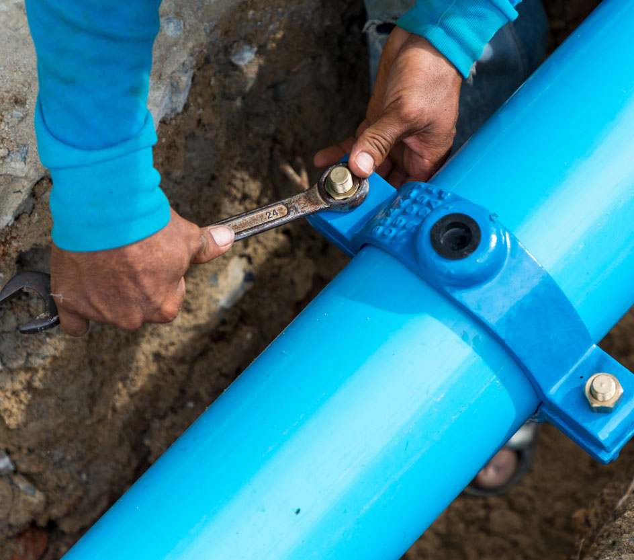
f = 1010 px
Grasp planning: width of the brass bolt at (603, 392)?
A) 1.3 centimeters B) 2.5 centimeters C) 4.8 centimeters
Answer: B
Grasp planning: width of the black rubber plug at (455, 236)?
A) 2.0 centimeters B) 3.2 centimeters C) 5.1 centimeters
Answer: B
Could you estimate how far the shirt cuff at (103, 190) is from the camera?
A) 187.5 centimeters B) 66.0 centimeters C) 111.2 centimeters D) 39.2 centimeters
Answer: B
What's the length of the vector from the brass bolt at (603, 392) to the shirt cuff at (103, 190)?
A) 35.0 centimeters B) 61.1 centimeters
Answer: A
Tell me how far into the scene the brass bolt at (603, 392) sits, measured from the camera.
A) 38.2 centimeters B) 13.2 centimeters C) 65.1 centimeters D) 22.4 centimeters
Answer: C
